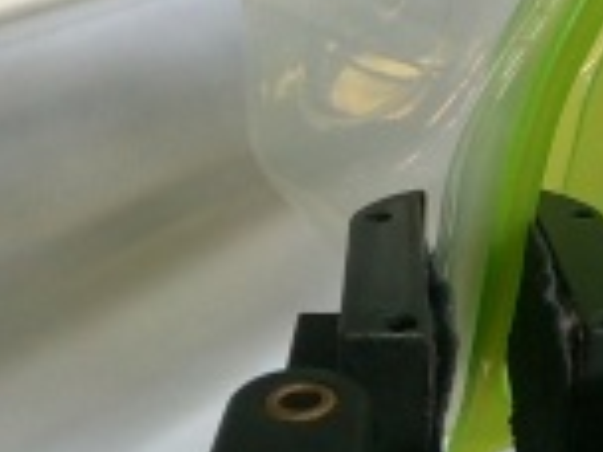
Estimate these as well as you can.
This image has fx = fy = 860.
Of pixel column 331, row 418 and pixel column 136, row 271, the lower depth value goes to pixel column 331, row 418.
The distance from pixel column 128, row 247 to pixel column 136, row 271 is 0.3 inches.
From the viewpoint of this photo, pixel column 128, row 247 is 9.5 inches away.
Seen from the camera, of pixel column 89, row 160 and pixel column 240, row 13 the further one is pixel column 240, row 13.
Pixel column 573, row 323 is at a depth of 3.1 inches.
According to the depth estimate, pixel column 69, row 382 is 8.7 inches from the camera.
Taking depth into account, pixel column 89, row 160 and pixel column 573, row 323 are 7.5 inches apart.
